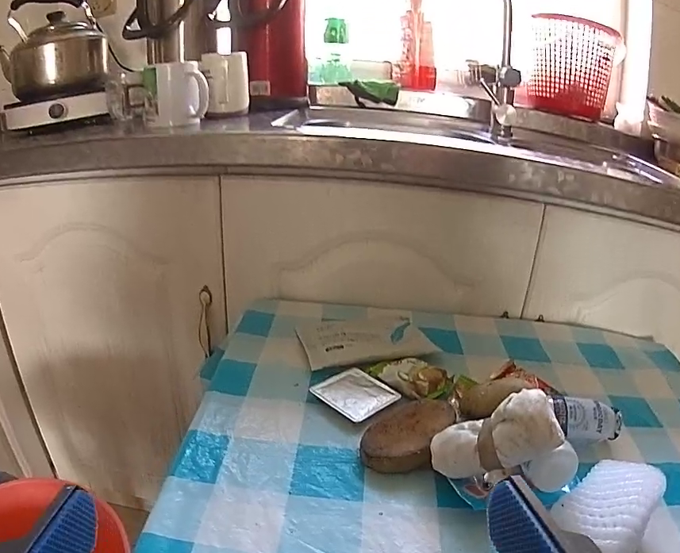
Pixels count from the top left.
Range to pixel (17, 428)? Roughly is fine. -> 73 centimeters from the camera.
Pixel (221, 538) from pixel (17, 428), distance? Roughly is fine. -> That's roughly 69 centimeters.
How far is pixel (419, 91) from where the picture was taken? Roughly is fine. -> I'd estimate 104 centimeters.
camera to pixel (615, 309) distance pls
Roughly is fine. -> About 61 centimeters.
What's the z-distance of pixel (607, 261) from the camera? Roughly is fine. -> Roughly 59 centimeters.
How much distance lies between pixel (124, 274) and pixel (132, 38), point to point? Roughly is fine. -> It's about 51 centimeters.
Give me the depth of pixel (132, 38). Roughly is fine. -> Around 81 centimeters.
